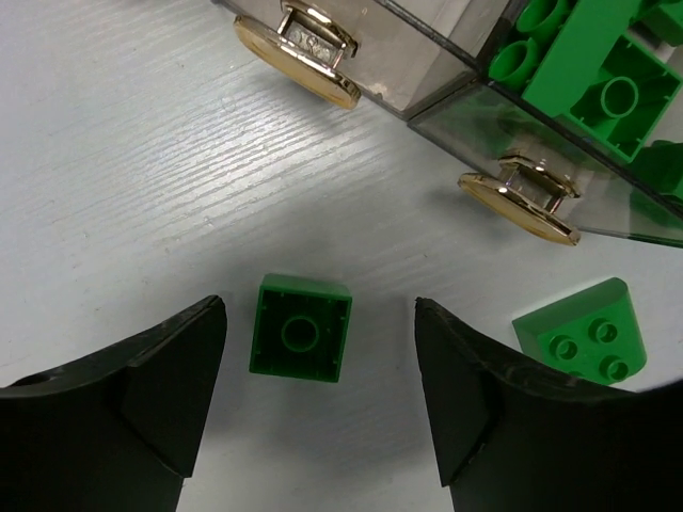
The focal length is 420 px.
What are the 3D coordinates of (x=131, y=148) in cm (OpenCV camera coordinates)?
(-7.4, -4.1, 15.2)

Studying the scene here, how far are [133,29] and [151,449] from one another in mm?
137

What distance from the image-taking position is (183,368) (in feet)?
0.35

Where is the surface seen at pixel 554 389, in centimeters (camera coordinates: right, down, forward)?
(3.7, 2.2, 6.9)

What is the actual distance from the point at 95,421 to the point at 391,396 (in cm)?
12.7

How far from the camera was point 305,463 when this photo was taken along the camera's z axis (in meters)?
0.18

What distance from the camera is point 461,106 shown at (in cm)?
11.1

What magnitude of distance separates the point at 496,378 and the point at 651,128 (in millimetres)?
121

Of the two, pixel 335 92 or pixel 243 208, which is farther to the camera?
pixel 243 208

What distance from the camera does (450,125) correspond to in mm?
129

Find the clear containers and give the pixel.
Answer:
(470, 101)

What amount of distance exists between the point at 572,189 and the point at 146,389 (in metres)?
0.12

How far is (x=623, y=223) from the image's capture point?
0.413ft

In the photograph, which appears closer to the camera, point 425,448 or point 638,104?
point 638,104

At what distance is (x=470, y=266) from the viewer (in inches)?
6.61

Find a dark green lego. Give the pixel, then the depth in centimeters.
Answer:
(302, 329), 14.8 centimeters

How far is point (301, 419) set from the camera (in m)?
0.17

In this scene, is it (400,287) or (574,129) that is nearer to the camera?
(574,129)

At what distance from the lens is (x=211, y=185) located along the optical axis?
0.511ft
